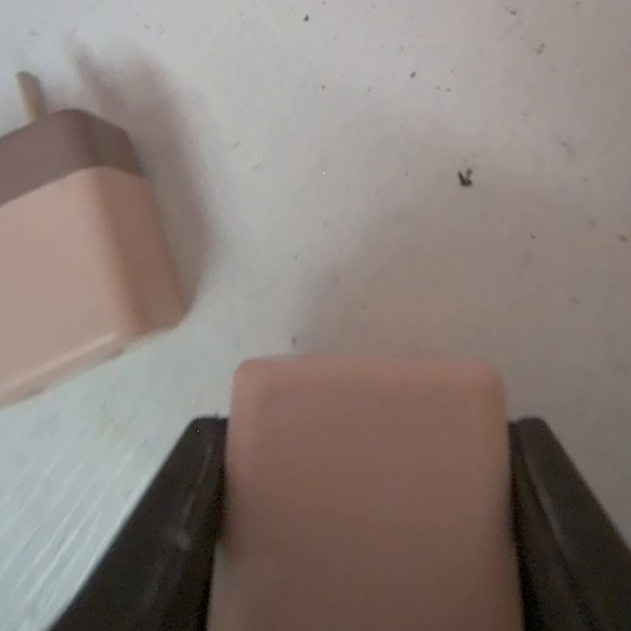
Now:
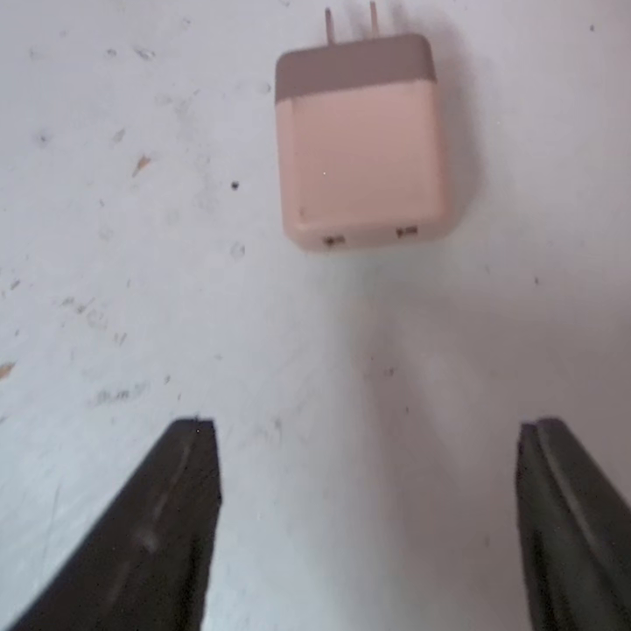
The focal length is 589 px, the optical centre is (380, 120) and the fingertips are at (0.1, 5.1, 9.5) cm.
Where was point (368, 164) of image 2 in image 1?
[35, 296]
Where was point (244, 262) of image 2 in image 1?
out of view
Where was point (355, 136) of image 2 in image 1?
[13, 265]
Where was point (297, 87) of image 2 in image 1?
out of view
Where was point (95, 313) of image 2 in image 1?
out of view
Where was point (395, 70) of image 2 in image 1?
[46, 166]
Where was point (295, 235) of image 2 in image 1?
out of view
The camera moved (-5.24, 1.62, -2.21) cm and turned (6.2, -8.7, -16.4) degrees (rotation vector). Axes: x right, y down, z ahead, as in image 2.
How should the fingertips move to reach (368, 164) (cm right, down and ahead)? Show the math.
Same point in image 1: (35, 296)
Lens distortion: small
With the camera's turn undone = (35, 296) rotated by (-6.2, 8.7, 16.4) degrees = (96, 261)
Parallax in x = 96 − 368 = -272 px
Pixels from centre = 96 − 380 = -284 px
Depth = (focal length × move right − pixels from centre × move ahead) ÷ parallax = (589 × (-5.24) − (-284) × (-2.21)) ÷ (-272) = (-3086.36 − 627.64) ÷ (-272) = -3714 ÷ (-272) = 13.7 cm
Right of the camera = (x − centre x) × depth ÷ focal length = (368 − 380) × 13.7 ÷ 589 = -0.3 cm
Down from the camera = (y − centre y) × depth ÷ focal length = (164 − 120) × 13.7 ÷ 589 = 1.0 cm
From the fingertips = (right, down, depth) − fingertips = (-0.3, 1.0, 13.7) − (0.1, 5.1, 9.5) = (-0.4, -4.1, 4.2) cm
Between the fingers? no
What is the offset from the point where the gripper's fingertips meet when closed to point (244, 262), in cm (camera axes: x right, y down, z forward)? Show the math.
Same point in image 1: out of view, so can't triangulate
Depth ≈ 15.7 cm
Right of the camera ≈ -3.6 cm
Down from the camera ≈ 3.5 cm
From the fingertips = (right, down, depth) − fingertips = (-3.6, 3.5, 15.7) − (0.1, 5.1, 9.5) = (-3.7, -1.6, 6.2) cm
Between the fingers? no
